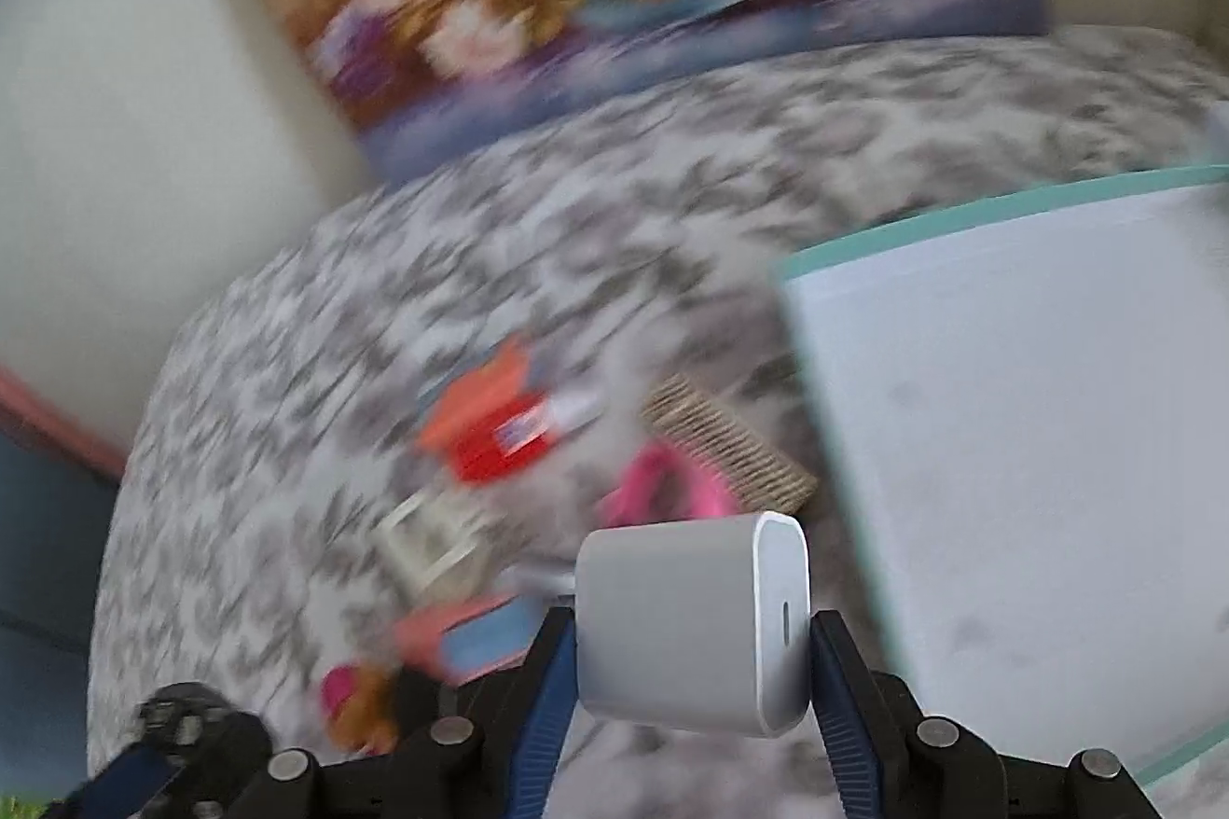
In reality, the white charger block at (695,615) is 0.05 m wide.
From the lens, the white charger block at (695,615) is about 0.10 m away.
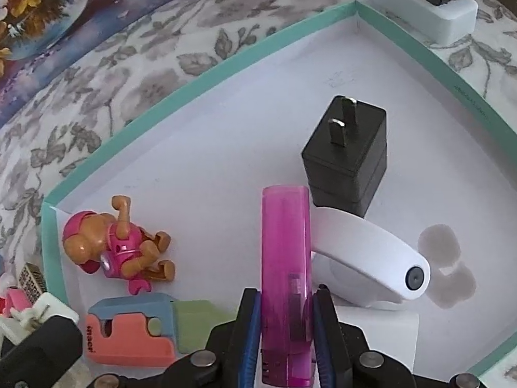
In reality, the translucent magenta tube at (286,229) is 0.02 m wide.
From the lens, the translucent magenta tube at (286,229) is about 0.12 m away.
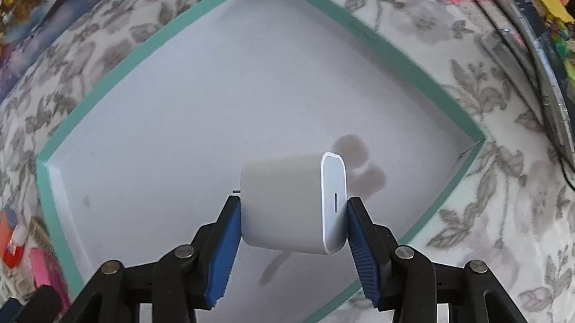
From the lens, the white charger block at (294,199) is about 0.10 m away.
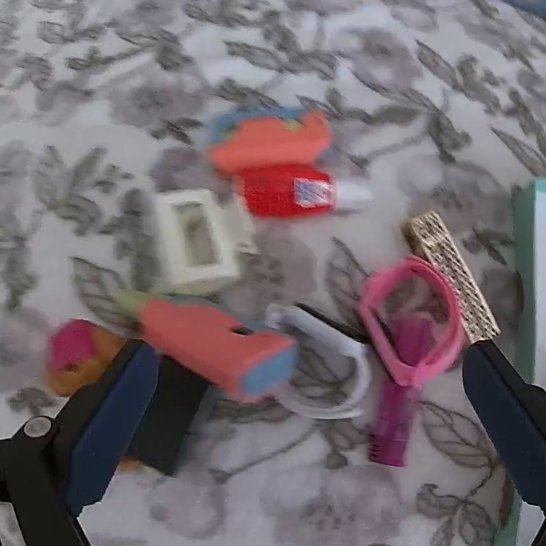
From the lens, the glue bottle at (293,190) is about 0.21 m away.
